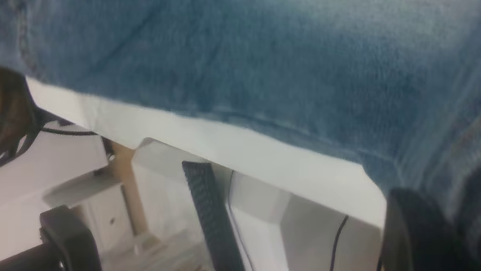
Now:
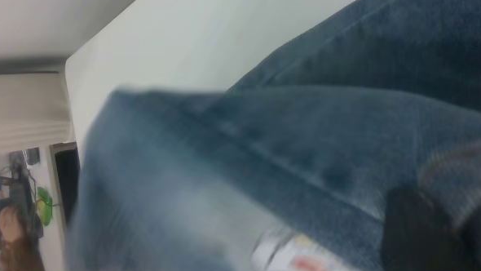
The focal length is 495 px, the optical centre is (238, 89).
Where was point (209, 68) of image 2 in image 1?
out of view
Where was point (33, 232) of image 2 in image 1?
out of view
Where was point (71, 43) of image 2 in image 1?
out of view
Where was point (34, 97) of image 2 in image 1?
out of view
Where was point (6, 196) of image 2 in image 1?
out of view
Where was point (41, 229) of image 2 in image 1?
out of view
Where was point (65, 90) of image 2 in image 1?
out of view
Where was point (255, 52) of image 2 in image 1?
out of view
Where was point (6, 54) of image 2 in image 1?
out of view
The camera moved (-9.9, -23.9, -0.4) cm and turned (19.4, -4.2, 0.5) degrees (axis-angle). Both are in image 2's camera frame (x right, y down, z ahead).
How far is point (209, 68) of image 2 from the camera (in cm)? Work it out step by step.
Same point in image 1: out of view, so can't triangulate
Estimated depth: about 45.9 cm
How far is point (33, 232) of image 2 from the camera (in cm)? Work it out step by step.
Same point in image 1: out of view, so can't triangulate
Estimated depth: about 186.4 cm
